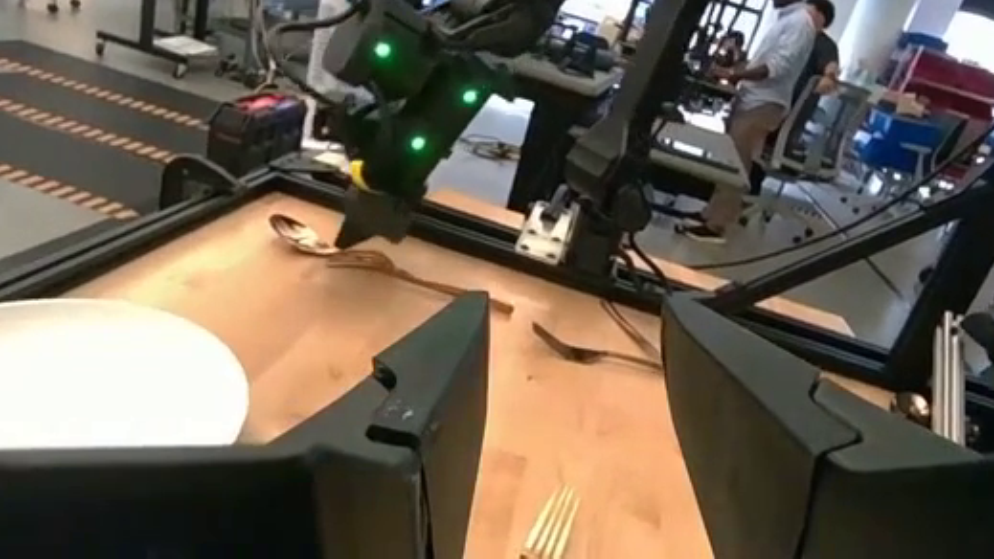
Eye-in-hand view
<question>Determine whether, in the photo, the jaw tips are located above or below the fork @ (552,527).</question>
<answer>above</answer>
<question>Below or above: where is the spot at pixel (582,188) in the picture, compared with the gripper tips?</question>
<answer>above</answer>
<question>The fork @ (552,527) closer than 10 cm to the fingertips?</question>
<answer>no</answer>
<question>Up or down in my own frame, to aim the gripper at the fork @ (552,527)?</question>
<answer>down</answer>
